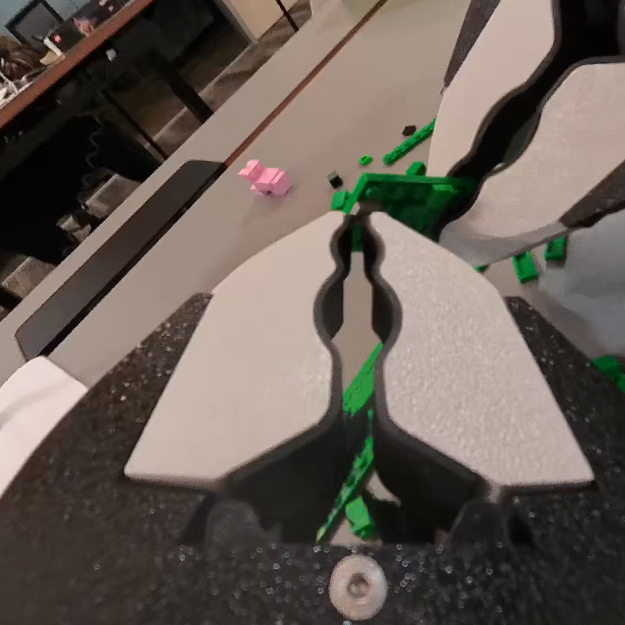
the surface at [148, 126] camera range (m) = 3.823
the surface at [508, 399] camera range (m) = 0.075
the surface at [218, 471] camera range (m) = 0.069
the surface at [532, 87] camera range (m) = 0.125
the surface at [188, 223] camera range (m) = 0.443
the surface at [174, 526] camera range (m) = 0.064
